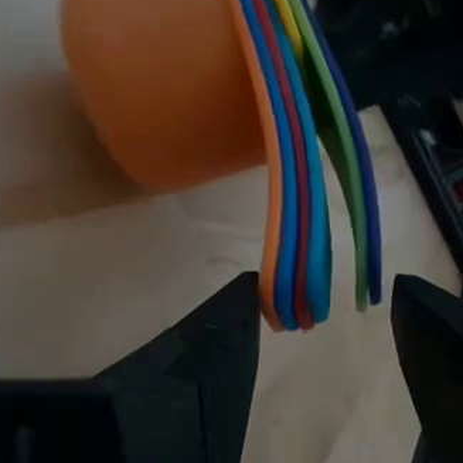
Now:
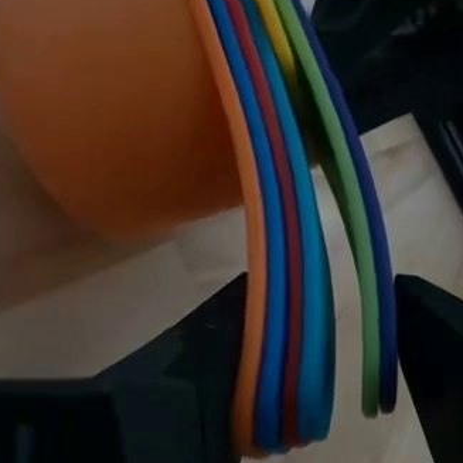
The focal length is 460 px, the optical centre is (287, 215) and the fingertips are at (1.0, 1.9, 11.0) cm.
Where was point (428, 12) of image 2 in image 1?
[401, 26]
